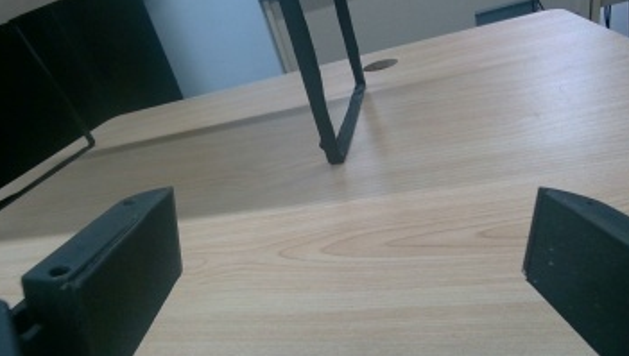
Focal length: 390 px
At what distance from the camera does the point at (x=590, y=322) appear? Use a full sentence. The camera is separated from the point at (x=590, y=322) by 3.0 inches.
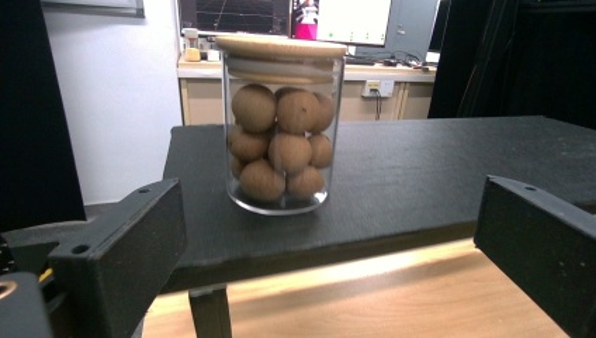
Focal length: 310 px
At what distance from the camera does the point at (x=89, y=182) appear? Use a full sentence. The camera is separated from the point at (x=89, y=182) by 56.2 inches.
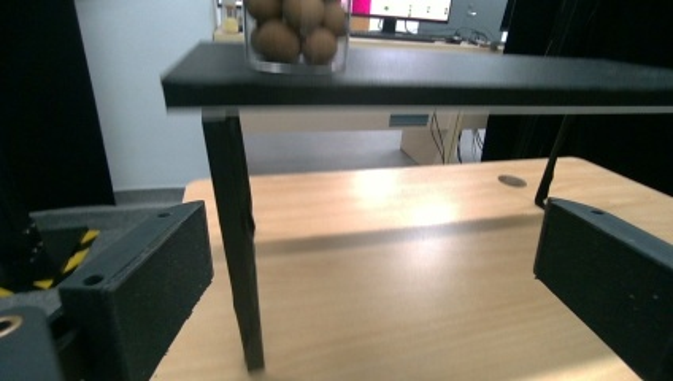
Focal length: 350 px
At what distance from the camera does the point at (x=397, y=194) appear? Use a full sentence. The camera is separated from the point at (x=397, y=194) by 22.3 inches.
